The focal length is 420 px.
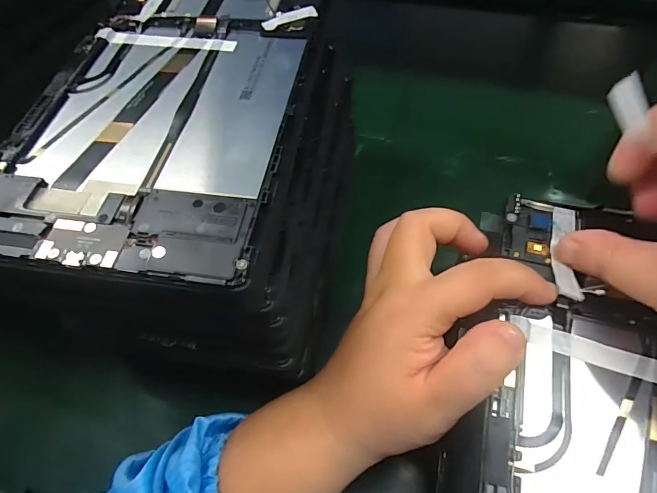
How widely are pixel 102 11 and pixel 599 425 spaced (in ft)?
1.41

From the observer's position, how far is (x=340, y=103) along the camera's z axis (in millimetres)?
331

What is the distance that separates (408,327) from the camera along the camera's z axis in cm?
18.3

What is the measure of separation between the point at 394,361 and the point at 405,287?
3.4 centimetres

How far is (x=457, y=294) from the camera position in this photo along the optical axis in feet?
0.59

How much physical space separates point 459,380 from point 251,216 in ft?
0.36

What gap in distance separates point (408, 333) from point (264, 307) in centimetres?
6.5

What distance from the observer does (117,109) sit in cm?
22.5

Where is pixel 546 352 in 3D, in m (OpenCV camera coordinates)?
(0.094, 0.045, 0.183)

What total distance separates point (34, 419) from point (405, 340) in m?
0.61

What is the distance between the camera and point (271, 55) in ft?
0.81

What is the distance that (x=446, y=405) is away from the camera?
0.17 m

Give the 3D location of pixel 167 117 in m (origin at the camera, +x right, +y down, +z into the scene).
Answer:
(-0.088, -0.071, 0.222)

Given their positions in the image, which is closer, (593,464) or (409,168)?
(593,464)

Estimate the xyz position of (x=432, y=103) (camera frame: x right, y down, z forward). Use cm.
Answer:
(13.1, -18.1, 52.4)

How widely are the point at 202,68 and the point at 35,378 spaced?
1.645 ft

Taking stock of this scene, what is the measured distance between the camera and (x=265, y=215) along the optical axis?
0.19 metres

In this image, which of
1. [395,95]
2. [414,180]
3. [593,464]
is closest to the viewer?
[593,464]

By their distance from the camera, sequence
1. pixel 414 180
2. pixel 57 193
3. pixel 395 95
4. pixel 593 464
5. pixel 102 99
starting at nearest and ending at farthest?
1. pixel 593 464
2. pixel 57 193
3. pixel 102 99
4. pixel 414 180
5. pixel 395 95

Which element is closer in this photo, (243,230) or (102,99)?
(243,230)

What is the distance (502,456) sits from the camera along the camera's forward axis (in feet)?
0.54

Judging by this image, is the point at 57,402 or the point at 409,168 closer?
the point at 409,168

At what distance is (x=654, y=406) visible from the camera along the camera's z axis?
17.1 centimetres
